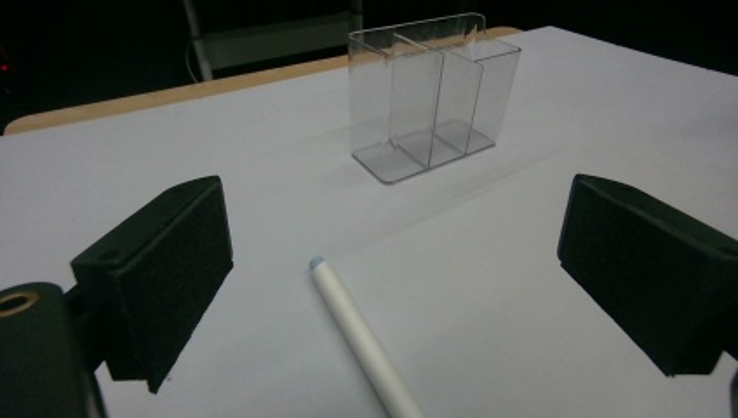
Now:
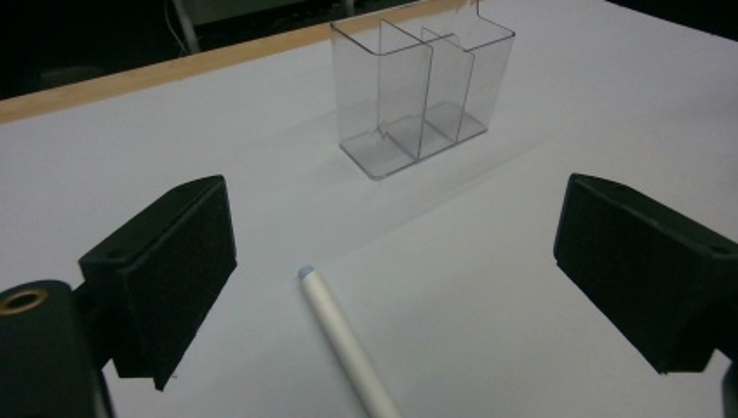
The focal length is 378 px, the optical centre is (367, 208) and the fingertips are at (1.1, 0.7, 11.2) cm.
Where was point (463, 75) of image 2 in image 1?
[472, 87]
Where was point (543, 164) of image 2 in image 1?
[551, 175]
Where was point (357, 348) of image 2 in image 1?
[369, 336]
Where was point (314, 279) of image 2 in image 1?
[324, 269]
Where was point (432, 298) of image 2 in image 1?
[443, 292]
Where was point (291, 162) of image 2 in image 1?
[303, 169]
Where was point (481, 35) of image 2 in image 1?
[488, 51]
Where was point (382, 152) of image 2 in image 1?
[393, 161]
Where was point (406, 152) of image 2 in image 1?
[417, 161]
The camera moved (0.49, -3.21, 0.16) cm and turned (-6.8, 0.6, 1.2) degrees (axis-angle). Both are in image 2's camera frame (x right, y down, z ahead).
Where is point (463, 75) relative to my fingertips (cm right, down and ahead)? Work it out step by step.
In image 1: (472, 87)
Lens distortion: small
Without the rotation = (472, 87) rotated by (6.8, -0.6, -1.2) degrees = (469, 33)
Parallax in y = 33 - 75 = -42 px
Pixels from centre = 33 - 208 = -175 px
Depth = (focal length * move down - pixels from centre * move ahead) / parallax = (378 * (-3.21) - (-175) * 0.16) / (-42) = (-1213.38 - (-28)) / (-42) = -1185.38 / (-42) = 28.2 cm
Right of the camera = (x - centre x) * depth / focal length = (463 - 367) * 28.2 / 378 = 7.2 cm
Down from the camera = (y - centre y) * depth / focal length = (75 - 208) * 28.2 / 378 = -9.9 cm
From the fingertips = (right, down, depth) - fingertips = (7.2, -9.9, 28.2) - (1.1, 0.7, 11.2) = (6.1, -10.6, 17.0) cm
Between the fingers? no
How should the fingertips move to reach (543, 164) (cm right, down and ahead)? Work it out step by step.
In image 1: (551, 175)
Lens distortion: small
Without the rotation = (551, 175) rotated by (6.8, -0.6, -1.2) degrees = (548, 126)
Parallax in y = 126 - 164 = -38 px
Pixels from centre = 126 - 208 = -82 px
Depth = (focal length * move down - pixels from centre * move ahead) / parallax = (378 * (-3.21) - (-82) * 0.16) / (-38) = (-1213.38 - (-13.12)) / (-38) = -1200.26 / (-38) = 31.6 cm
Right of the camera ≈ 14.9 cm
Down from the camera ≈ -3.7 cm
From the fingertips = (right, down, depth) - fingertips = (14.9, -3.7, 31.6) - (1.1, 0.7, 11.2) = (13.8, -4.4, 20.4) cm
Between the fingers? no
